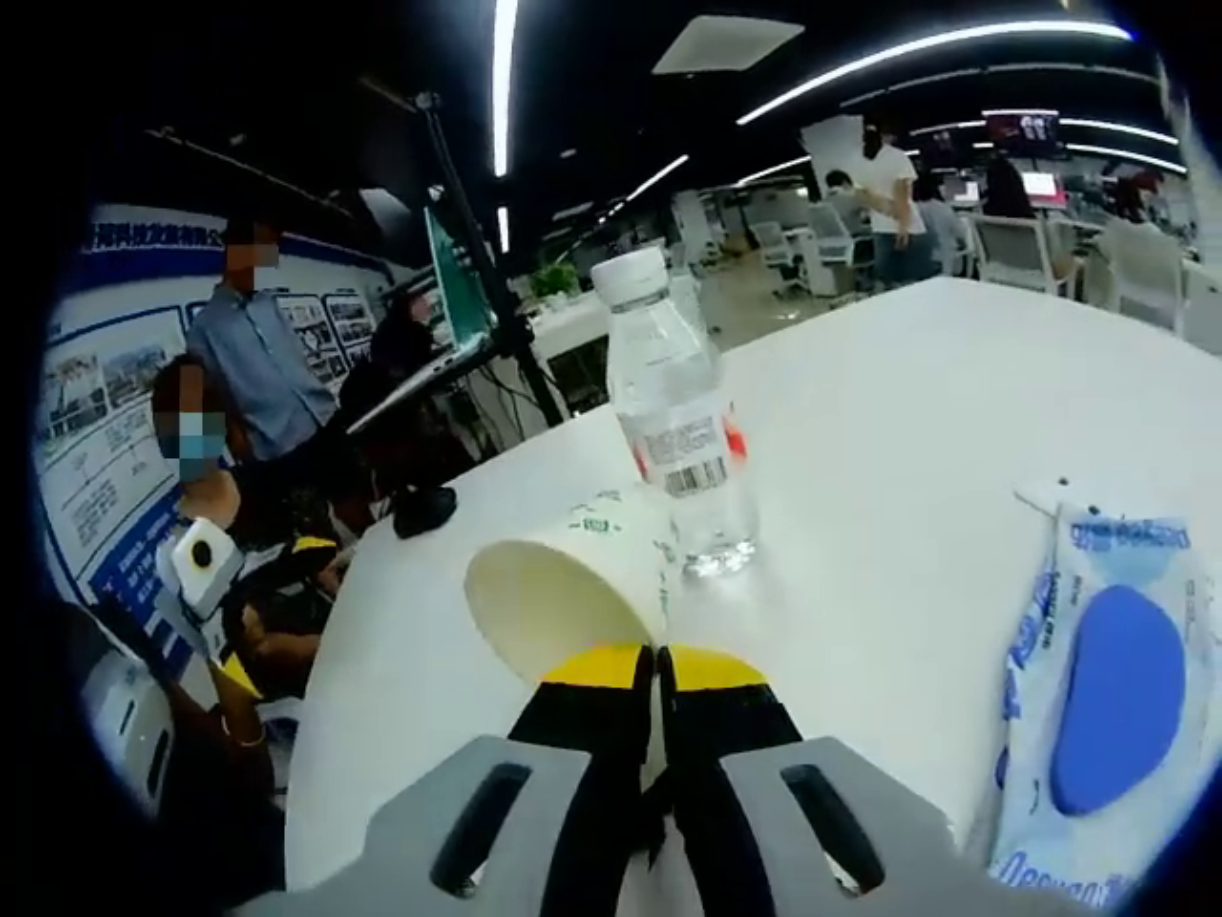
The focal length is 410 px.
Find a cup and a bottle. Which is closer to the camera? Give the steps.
Cup: pixel (537, 583), depth ≈ 12.6 cm
Bottle: pixel (673, 405), depth ≈ 17.3 cm
Compare the depths: 12.6 < 17.3
Answer: cup
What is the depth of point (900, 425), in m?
0.298
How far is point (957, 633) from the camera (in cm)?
14.3
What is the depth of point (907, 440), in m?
0.278
